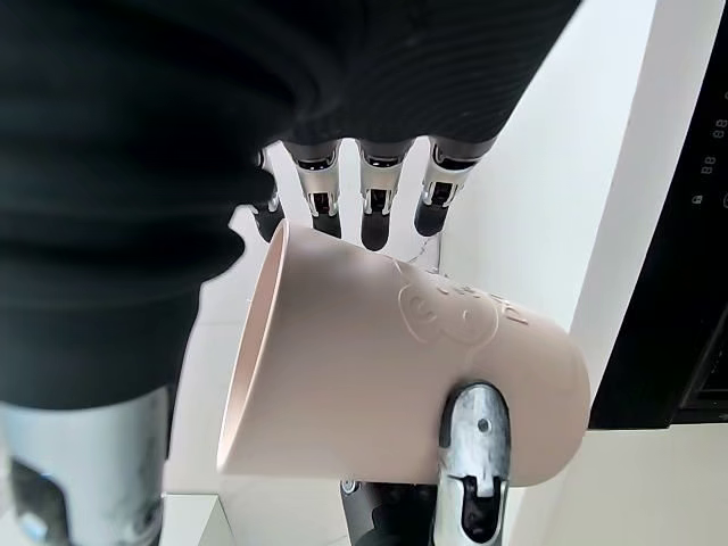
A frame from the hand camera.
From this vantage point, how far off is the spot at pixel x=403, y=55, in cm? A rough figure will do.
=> 6 cm
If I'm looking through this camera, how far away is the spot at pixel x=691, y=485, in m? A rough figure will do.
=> 0.45 m
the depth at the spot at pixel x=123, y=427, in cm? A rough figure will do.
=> 6 cm
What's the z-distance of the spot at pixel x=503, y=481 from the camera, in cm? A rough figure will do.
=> 10 cm
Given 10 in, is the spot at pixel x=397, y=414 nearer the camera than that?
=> yes
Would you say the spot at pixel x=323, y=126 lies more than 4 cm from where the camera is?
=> yes
